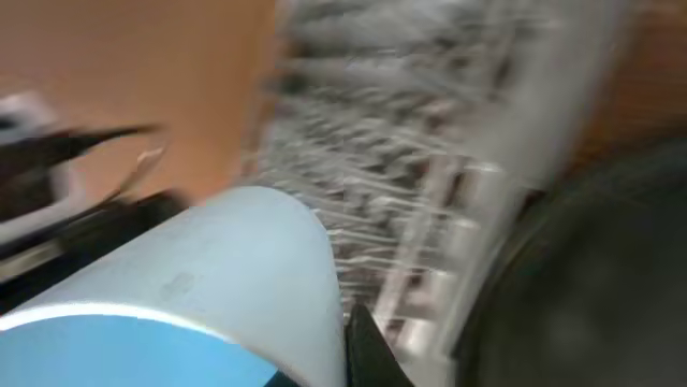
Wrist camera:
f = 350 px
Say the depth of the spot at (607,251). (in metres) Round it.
0.21 metres
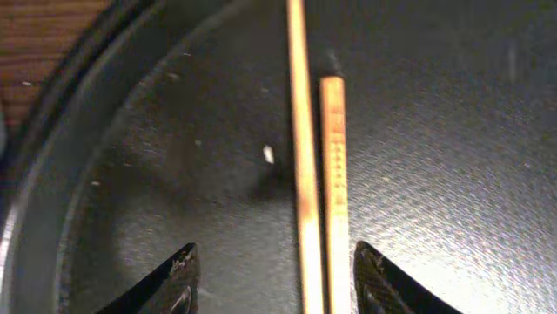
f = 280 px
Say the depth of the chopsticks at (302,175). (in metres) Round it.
0.11 metres
